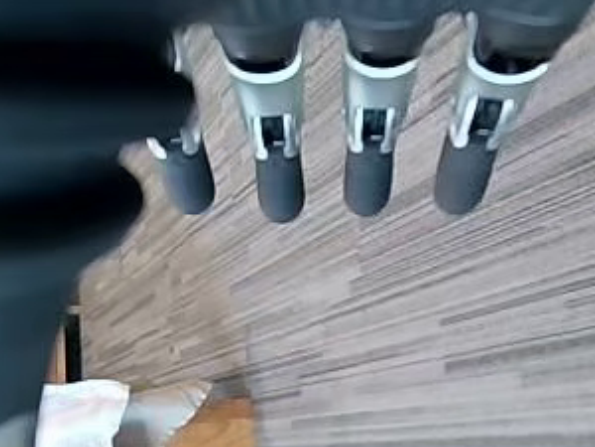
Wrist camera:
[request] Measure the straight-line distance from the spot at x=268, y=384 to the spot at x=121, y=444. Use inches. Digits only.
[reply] 11.4
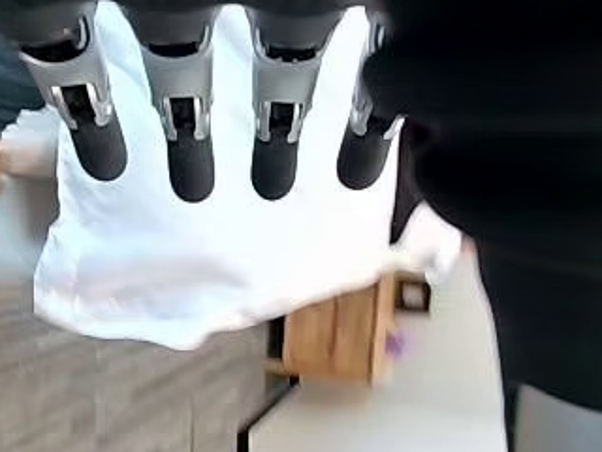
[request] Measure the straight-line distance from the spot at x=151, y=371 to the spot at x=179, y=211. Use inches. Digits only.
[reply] 29.0
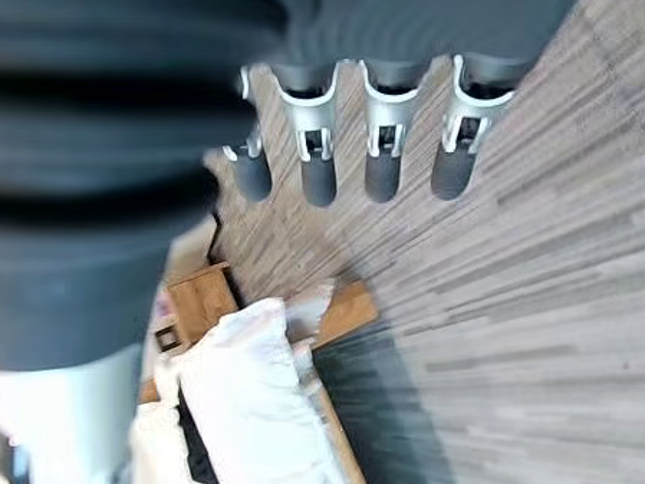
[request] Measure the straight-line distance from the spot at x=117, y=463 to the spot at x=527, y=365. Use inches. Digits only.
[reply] 34.8
